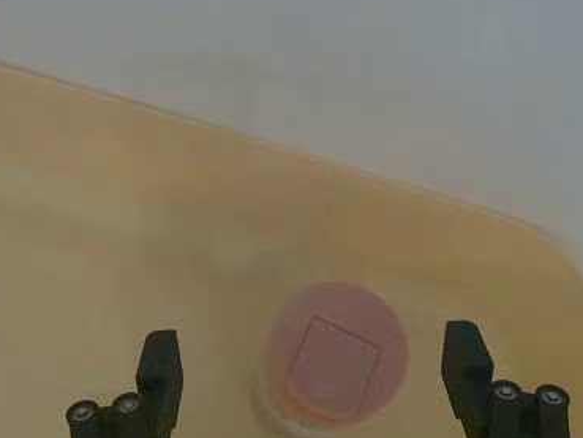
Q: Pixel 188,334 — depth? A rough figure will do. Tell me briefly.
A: Approximately 284 mm.
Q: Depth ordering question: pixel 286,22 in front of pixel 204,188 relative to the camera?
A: Yes.
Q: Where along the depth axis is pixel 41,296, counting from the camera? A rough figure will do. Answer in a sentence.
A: Pixel 41,296 sits about 289 mm away.
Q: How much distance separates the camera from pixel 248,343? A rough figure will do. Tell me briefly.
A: Maybe 283 mm.
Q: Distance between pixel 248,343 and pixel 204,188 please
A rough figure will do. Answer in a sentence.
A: I get 74 mm.
